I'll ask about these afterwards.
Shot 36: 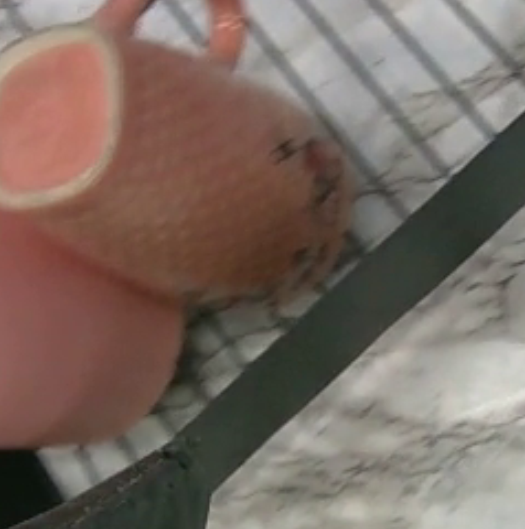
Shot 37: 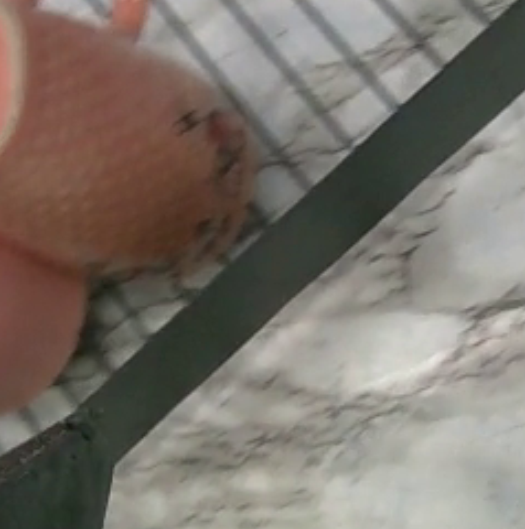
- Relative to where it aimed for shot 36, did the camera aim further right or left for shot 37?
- right
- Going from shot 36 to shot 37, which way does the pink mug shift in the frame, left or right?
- left
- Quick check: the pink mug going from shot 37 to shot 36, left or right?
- right
